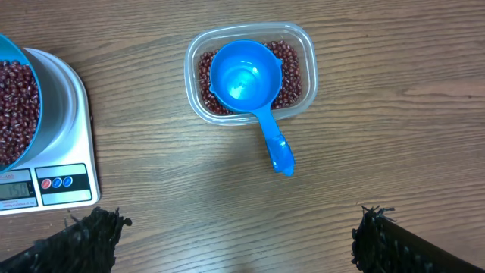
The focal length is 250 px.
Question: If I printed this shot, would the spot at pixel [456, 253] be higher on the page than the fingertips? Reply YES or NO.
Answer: NO.

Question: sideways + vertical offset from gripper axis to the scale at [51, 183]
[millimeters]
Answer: It's 263 mm left and 128 mm down.

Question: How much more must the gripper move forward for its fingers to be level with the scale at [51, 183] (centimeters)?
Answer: Roughly 20.5 cm ahead of the tips.

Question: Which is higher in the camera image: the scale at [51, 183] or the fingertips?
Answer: The scale at [51, 183] is higher in the camera image.

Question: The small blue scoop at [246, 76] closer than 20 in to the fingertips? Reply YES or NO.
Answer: YES

